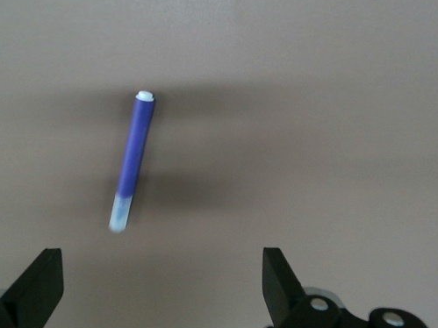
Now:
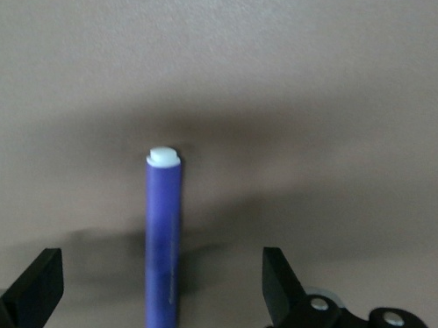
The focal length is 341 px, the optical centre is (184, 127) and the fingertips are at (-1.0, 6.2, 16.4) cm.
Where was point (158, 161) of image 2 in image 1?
[143, 97]
